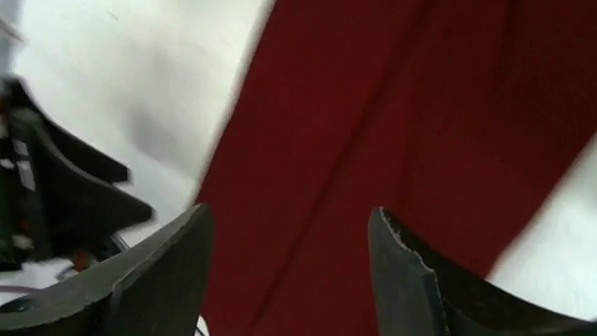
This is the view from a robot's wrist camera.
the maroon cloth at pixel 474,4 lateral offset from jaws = Right 9.4 cm.
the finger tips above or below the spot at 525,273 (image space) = Above.
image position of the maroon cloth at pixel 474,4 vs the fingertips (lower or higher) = Higher.
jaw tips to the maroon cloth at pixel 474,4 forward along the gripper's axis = 15.5 cm.
